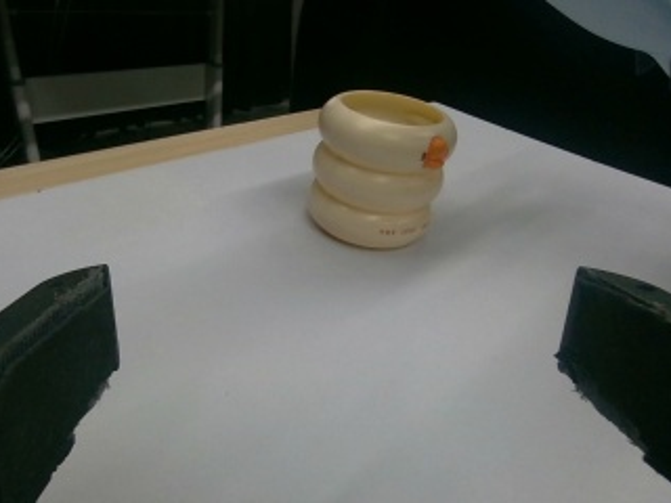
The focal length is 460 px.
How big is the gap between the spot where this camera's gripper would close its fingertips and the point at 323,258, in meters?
0.221

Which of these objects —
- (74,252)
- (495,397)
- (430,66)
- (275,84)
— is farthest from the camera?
(275,84)

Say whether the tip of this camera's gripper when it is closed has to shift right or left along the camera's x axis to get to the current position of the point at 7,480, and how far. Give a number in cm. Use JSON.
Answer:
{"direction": "left", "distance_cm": 4.2}

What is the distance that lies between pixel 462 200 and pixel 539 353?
203mm

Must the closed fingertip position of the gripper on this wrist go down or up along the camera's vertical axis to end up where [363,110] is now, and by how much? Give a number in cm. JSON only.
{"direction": "up", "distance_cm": 12.1}

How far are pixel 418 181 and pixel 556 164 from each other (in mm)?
360

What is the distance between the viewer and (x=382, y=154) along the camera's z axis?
0.308m

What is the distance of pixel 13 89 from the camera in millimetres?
1287

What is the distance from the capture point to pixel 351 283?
31.6 cm

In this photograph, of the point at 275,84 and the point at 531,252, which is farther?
the point at 275,84

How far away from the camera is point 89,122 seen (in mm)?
1801

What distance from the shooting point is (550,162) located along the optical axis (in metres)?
0.602

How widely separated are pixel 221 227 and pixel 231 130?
0.853 feet

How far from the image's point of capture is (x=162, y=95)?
66.85 inches

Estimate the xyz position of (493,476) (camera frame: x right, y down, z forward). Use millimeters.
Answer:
(72, 104, 215)

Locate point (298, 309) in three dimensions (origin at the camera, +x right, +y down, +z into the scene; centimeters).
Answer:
(-2.3, 3.6, 28.4)

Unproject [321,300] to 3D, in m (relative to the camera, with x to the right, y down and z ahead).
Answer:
(-0.009, 0.032, 0.295)

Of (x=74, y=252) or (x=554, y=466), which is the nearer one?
(x=554, y=466)

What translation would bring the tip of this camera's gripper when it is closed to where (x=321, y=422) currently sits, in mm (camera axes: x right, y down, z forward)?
(-8, 76, 107)

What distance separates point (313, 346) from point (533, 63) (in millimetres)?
1208

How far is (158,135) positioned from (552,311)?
2.012 metres

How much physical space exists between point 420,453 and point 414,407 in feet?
0.085

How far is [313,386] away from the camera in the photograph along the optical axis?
23.6cm

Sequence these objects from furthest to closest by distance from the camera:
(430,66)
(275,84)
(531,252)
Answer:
(275,84) > (430,66) > (531,252)

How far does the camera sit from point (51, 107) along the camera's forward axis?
1.441 meters

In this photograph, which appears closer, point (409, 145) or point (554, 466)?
point (554, 466)

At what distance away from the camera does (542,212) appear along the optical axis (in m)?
0.469
